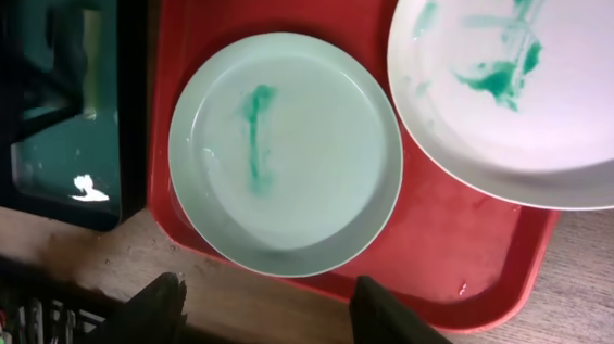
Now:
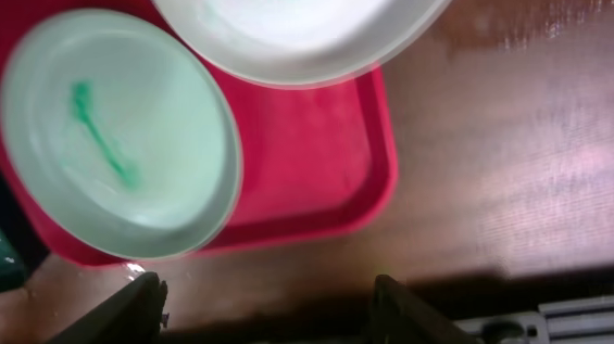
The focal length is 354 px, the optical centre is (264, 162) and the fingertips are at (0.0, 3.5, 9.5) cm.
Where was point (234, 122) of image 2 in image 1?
[399, 190]
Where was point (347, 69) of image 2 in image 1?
[527, 197]
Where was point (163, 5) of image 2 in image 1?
[391, 68]
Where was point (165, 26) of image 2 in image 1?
[385, 84]
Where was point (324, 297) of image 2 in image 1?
out of view
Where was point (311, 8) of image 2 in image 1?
[524, 132]
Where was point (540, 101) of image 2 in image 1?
out of view
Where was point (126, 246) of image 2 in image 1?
[221, 241]
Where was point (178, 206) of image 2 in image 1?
[289, 232]
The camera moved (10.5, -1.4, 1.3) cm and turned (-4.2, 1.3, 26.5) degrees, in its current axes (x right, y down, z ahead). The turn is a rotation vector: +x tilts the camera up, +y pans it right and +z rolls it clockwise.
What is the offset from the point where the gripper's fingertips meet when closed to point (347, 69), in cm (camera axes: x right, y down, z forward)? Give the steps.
Match in image 1: (527, 197)
Lens distortion: small
Corrected for the turn = (527, 197) rotated by (4.2, -1.3, -26.5) degrees = (499, 54)
Parallax in x = 499 - 347 = 152 px
Pixels from centre = 499 - 264 = 235 px
Depth = (focal length × move right - pixels from centre × move ahead) / parallax = (354 × 10.5 - 235 × 1.3) / 152 = (3717 - 305.5) / 152 = 3411.5 / 152 = 22.4 cm
Right of the camera = (x - centre x) × depth / focal length = (347 - 264) × 22.4 / 354 = 5.3 cm
Down from the camera = (y - centre y) × depth / focal length = (69 - 162) × 22.4 / 354 = -5.9 cm
From the fingertips = (right, down, depth) - fingertips = (5.3, -5.9, 22.4) - (0.0, 3.5, 9.5) = (5.3, -9.4, 12.9) cm
Between the fingers? no
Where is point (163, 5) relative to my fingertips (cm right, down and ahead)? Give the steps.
Match in image 1: (391, 68)
Lens distortion: small
Corrected for the turn = (391, 68) rotated by (4.2, -1.3, -26.5) degrees = (323, -5)
Parallax in x = 323 - 163 = 160 px
Pixels from centre = 323 - 264 = 59 px
Depth = (focal length × move right - pixels from centre × move ahead) / parallax = (354 × 10.5 - 59 × 1.3) / 160 = (3717 - 76.7) / 160 = 3640.3 / 160 = 22.8 cm
Right of the camera = (x - centre x) × depth / focal length = (163 - 264) × 22.8 / 354 = -6.5 cm
Down from the camera = (y - centre y) × depth / focal length = (5 - 162) × 22.8 / 354 = -10.1 cm
From the fingertips = (right, down, depth) - fingertips = (-6.5, -10.1, 22.8) - (0.0, 3.5, 9.5) = (-6.5, -13.6, 13.3) cm
Between the fingers? no
